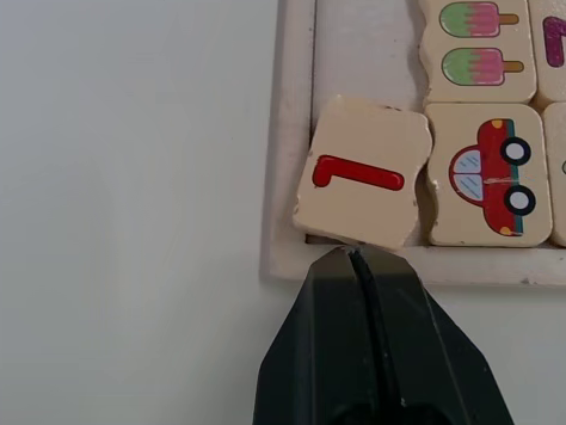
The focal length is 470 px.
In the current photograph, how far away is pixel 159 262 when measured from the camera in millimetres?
113

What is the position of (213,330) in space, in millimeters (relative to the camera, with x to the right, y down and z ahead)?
(-16, 27, 107)

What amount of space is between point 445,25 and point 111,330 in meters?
0.112

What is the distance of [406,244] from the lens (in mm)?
107

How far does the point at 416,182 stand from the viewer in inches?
4.36

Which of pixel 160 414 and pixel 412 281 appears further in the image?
pixel 160 414

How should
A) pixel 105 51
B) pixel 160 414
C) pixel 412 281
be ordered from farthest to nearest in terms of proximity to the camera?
pixel 105 51, pixel 160 414, pixel 412 281

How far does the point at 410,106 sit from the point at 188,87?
0.191 ft

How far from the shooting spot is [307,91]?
0.120 metres

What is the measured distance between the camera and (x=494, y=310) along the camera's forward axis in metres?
0.101

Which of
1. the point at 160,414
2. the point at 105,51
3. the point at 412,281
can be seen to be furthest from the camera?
the point at 105,51

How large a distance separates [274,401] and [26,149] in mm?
102

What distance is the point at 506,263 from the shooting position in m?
0.103

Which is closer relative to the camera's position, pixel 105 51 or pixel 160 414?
pixel 160 414

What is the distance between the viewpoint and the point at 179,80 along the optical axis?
0.417ft

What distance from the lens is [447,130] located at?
0.112 m

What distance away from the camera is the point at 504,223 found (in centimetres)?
10.4

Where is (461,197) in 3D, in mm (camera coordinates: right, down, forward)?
(41, -3, 107)

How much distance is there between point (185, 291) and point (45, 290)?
0.112 ft

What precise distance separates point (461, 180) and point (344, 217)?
29mm

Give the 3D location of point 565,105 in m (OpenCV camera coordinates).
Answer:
(0.069, -0.026, 0.110)

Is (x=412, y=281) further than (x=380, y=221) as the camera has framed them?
No
